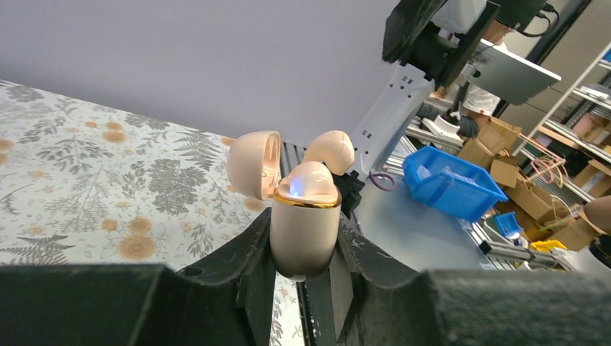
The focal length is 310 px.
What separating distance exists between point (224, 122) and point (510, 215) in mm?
2826

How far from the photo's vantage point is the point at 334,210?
9.5 centimetres

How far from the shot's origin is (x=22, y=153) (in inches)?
19.09

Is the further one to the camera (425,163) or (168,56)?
(425,163)

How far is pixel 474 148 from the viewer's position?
10.054 ft

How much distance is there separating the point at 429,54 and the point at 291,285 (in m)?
0.413

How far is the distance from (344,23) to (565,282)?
0.756 metres

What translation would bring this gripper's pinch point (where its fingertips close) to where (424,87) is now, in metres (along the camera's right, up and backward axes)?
(0.181, 0.154, -0.323)

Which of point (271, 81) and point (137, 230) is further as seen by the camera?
point (271, 81)

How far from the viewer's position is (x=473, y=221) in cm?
88.1

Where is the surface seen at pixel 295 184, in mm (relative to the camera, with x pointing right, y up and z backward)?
(-4, -2, -95)

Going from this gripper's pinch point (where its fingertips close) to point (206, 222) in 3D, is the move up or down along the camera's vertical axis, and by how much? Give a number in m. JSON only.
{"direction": "down", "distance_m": 0.058}

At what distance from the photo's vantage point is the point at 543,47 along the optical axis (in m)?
3.692

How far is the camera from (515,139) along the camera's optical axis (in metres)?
3.231

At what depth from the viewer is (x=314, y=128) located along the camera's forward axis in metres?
0.844

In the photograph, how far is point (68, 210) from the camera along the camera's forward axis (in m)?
0.436

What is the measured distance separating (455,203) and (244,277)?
88.4 centimetres

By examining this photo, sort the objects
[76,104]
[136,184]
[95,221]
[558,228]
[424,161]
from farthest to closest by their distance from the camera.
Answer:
[558,228] → [424,161] → [76,104] → [136,184] → [95,221]

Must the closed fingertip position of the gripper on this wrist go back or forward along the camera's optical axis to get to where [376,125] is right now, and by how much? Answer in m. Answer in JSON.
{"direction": "forward", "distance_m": 0.354}

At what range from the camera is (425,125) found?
56.94 inches

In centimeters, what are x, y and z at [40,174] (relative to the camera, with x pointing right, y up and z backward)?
(-40.7, 0.3, -46.7)

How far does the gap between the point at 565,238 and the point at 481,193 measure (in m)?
2.717

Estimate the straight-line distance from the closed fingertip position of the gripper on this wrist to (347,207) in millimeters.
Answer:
369

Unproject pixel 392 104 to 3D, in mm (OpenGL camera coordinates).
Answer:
(136, 115, -494)

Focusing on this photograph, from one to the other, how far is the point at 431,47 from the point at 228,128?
515 millimetres

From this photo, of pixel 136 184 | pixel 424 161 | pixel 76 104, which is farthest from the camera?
pixel 424 161

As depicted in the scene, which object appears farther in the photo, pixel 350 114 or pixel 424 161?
pixel 424 161
